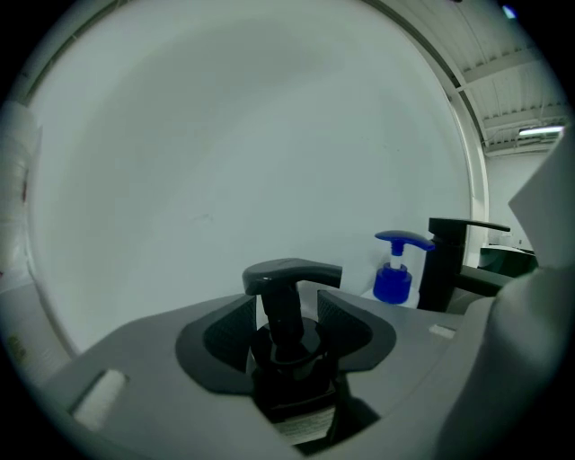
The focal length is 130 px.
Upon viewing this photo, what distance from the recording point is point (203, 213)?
106 mm

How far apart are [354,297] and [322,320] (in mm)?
31

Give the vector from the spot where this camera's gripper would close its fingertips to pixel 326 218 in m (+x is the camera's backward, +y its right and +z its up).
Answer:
(-0.015, 0.028, 0.063)

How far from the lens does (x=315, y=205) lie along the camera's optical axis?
122mm

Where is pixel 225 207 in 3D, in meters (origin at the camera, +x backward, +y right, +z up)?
(-0.109, -0.054, 0.019)

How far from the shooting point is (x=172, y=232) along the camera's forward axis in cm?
10.1

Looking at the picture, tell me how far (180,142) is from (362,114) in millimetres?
205

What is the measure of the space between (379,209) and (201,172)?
185 millimetres

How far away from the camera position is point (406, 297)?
7.9 cm

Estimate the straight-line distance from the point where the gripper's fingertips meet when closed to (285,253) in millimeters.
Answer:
34

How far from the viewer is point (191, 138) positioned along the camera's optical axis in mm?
98

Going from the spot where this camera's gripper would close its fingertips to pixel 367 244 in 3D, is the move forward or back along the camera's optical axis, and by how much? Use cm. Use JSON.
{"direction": "forward", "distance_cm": 2.4}

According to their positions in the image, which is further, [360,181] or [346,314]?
[360,181]

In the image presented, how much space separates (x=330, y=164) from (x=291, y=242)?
8.3cm

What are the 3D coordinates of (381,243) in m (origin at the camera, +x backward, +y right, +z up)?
(-0.138, 0.107, -0.017)

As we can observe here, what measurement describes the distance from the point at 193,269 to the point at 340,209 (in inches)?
5.89

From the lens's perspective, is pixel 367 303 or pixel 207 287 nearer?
pixel 367 303

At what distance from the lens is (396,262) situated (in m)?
0.08

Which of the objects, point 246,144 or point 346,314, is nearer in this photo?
point 346,314

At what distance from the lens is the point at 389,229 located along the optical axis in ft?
0.46

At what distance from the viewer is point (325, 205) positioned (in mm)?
124

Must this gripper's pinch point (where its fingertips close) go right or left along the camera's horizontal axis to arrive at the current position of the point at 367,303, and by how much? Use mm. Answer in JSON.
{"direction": "right", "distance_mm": 35}

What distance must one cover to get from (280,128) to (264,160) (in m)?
0.04

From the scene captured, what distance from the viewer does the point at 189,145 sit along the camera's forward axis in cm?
9.8

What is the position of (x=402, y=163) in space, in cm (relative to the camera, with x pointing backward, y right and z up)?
(-14.1, 15.6, 9.0)

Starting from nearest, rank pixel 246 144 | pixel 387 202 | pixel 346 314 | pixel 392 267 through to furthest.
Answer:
pixel 346 314 → pixel 392 267 → pixel 246 144 → pixel 387 202

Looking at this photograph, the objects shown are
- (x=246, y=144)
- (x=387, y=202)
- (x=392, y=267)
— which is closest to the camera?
(x=392, y=267)
